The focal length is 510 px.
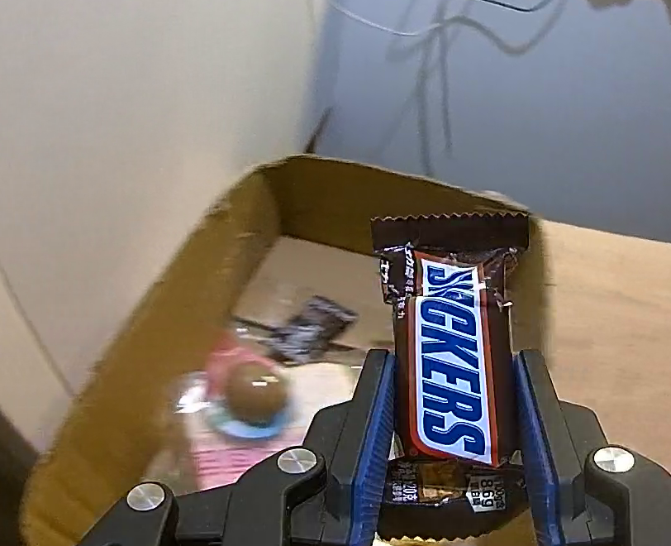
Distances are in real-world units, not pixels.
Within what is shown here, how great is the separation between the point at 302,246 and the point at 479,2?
48.9 centimetres

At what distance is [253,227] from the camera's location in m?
0.297

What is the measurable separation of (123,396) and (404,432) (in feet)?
0.467

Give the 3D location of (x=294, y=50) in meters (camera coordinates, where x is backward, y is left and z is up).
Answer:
(-0.509, 0.053, 0.235)

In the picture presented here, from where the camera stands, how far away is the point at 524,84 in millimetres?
658

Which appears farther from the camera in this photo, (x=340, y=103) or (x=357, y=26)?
(x=340, y=103)

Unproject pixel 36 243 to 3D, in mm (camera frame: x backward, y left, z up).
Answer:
(-190, 130, 9)

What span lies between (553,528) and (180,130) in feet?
1.011

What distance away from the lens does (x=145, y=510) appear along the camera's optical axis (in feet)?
0.241

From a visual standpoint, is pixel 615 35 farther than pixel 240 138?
Yes

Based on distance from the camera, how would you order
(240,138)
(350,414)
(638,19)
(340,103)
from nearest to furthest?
(350,414)
(240,138)
(638,19)
(340,103)

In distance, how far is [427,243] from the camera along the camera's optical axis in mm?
133

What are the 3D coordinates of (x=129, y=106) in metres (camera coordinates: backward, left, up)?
(-0.243, 0.113, 0.083)

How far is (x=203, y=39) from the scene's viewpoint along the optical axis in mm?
305

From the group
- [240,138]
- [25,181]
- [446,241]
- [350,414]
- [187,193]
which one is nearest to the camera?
[350,414]

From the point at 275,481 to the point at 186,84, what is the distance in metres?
0.282

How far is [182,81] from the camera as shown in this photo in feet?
0.965

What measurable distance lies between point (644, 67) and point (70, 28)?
2.345 feet

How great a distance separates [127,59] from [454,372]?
22.0 cm

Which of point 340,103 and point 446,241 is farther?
point 340,103

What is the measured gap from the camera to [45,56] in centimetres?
16.6

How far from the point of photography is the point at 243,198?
0.283 metres

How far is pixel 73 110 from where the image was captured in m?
0.197
